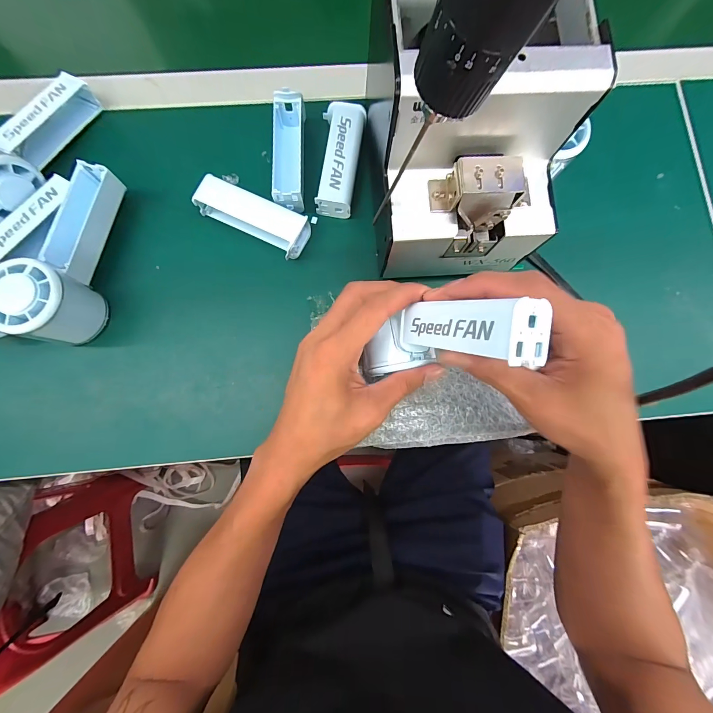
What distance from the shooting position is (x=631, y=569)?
244 millimetres

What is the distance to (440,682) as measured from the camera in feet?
0.846

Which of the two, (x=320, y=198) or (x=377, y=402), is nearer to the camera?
(x=377, y=402)

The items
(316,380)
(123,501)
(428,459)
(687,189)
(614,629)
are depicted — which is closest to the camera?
(316,380)

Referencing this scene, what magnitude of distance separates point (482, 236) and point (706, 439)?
594 millimetres

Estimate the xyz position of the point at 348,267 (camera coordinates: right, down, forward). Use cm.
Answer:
(-0.8, -8.6, 31.8)

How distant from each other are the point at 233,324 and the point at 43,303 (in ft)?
0.434

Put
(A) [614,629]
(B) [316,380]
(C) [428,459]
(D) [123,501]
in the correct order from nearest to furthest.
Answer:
(B) [316,380] → (A) [614,629] → (C) [428,459] → (D) [123,501]

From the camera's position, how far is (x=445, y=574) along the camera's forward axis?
1.373 ft

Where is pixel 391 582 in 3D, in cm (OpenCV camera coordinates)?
(4.1, 25.9, 38.0)

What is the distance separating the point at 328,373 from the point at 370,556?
0.307m

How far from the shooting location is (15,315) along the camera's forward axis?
0.796ft

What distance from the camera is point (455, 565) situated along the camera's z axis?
1.399 ft

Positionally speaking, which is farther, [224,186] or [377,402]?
[224,186]

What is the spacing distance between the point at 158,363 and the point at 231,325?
0.073 metres

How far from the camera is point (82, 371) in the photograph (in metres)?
0.296

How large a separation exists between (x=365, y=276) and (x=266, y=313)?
0.100 m

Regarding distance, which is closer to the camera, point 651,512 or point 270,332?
point 270,332

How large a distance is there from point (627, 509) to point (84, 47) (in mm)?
2310

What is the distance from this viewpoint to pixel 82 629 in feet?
2.298

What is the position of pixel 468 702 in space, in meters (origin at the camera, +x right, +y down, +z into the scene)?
(0.082, 0.253, 0.241)

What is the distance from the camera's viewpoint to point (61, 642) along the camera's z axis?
2.141 feet

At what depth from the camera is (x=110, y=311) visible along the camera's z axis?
0.994 feet
